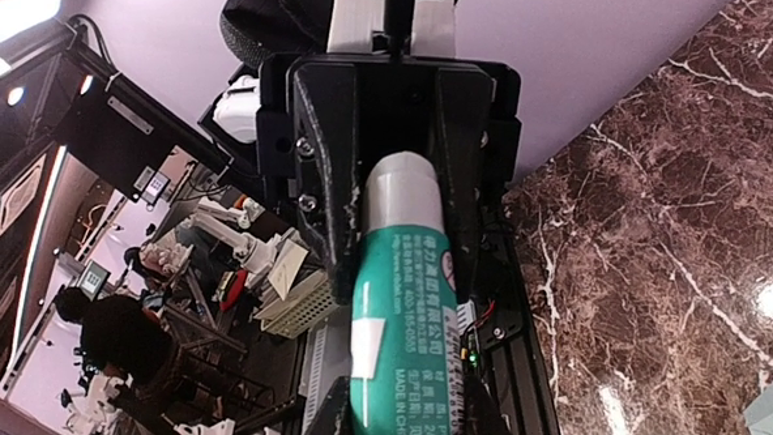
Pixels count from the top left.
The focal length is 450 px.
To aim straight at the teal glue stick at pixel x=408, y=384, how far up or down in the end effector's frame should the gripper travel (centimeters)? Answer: 1.9 cm up
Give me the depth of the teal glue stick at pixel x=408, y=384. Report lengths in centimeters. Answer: 7.5 cm
